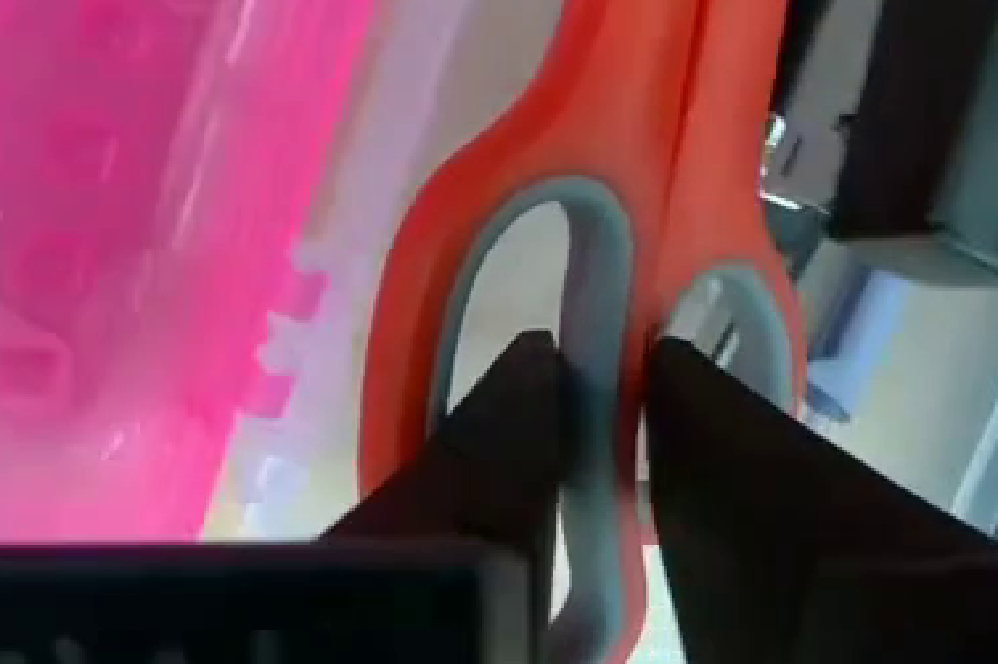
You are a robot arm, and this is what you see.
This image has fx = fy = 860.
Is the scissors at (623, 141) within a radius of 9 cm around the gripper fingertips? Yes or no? yes
